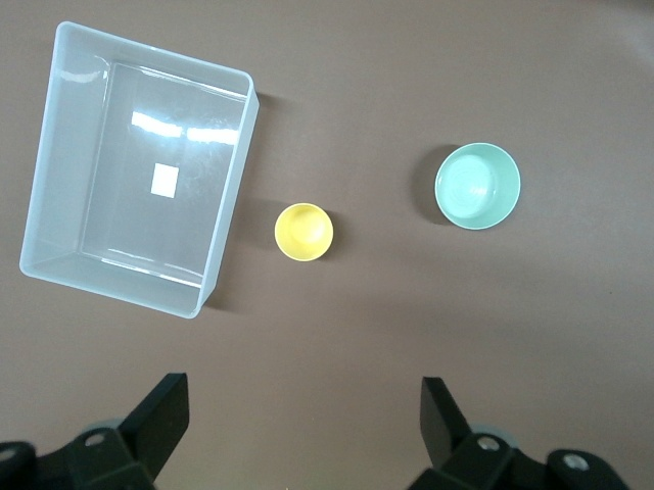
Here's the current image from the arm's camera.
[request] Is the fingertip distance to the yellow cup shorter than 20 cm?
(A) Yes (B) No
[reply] (B) No
